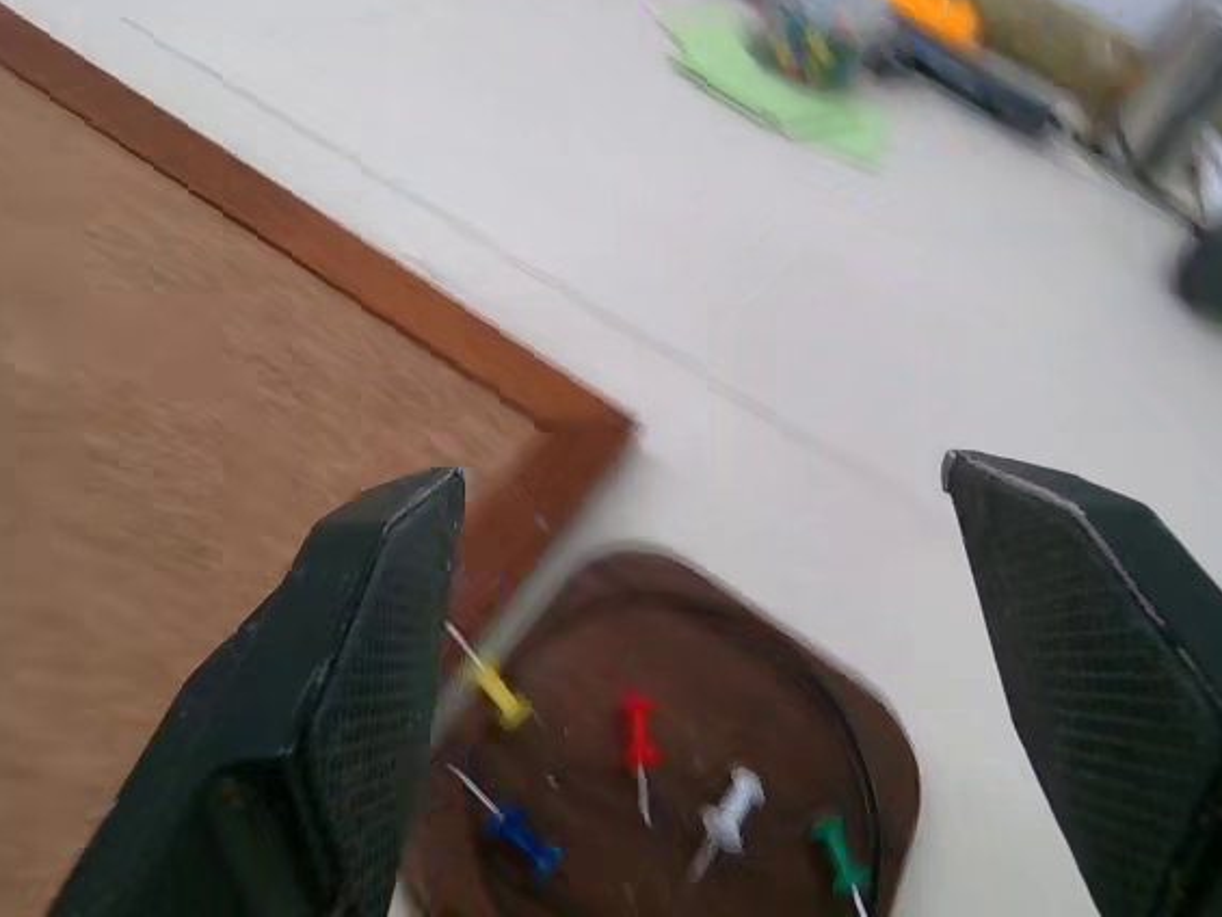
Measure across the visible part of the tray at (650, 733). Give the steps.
Actual span ≈ 9.3 cm
Edge pixels: (444, 733), (905, 733)
Apparent span = 905 - 444 = 461 px
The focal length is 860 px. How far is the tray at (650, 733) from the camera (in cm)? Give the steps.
Distance = focal length · actual span / apparent span = 860 · 9.3 / 461 = 17.3 cm
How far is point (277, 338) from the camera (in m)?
0.193
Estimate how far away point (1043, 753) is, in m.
0.080
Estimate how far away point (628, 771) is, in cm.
15.6
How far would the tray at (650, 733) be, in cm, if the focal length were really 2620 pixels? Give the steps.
Distance = focal length · actual span / apparent span = 2620 · 9.3 / 461 = 52.9 cm
